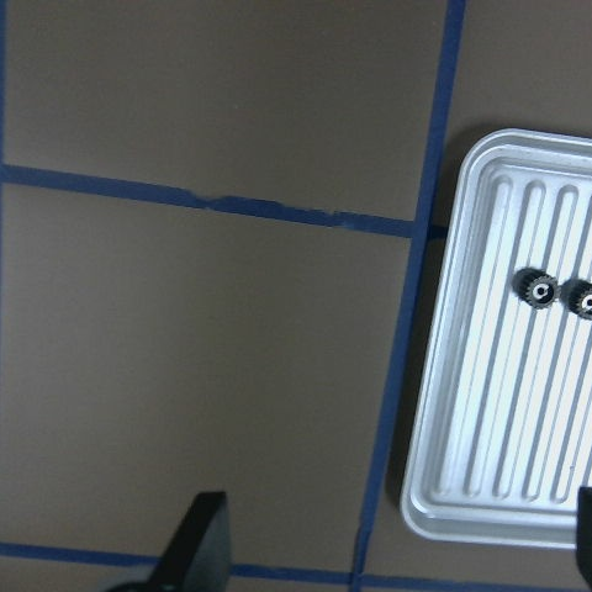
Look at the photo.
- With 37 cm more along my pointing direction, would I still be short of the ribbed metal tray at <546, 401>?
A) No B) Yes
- A
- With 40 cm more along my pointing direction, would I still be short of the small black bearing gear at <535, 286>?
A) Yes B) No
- B
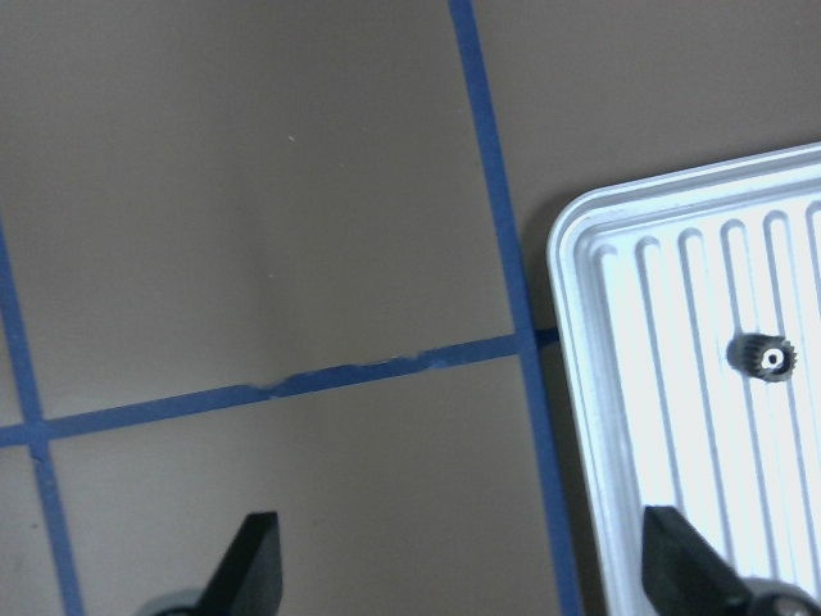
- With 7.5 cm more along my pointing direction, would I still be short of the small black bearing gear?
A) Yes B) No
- A
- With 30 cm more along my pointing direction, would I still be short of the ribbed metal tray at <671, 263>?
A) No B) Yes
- A
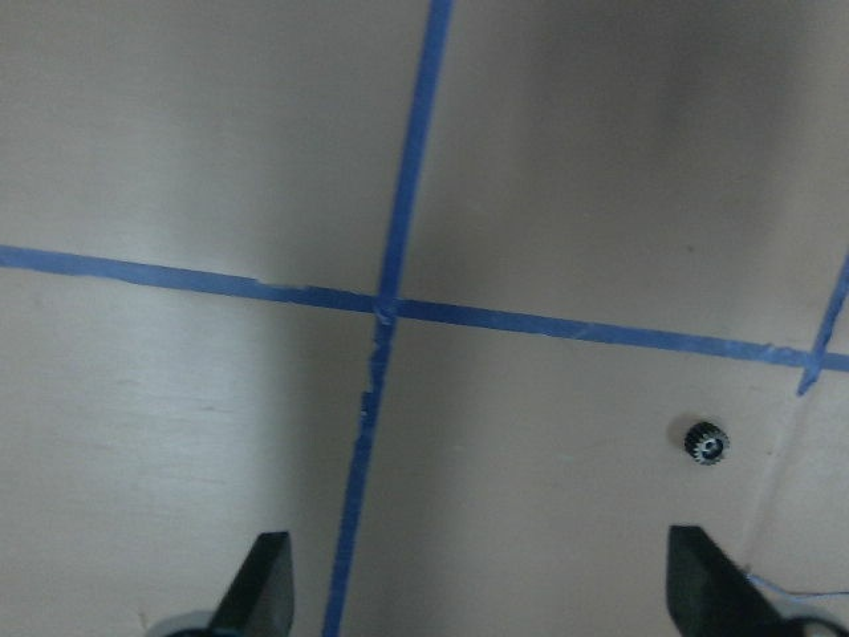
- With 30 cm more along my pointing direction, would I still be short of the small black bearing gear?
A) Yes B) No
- B
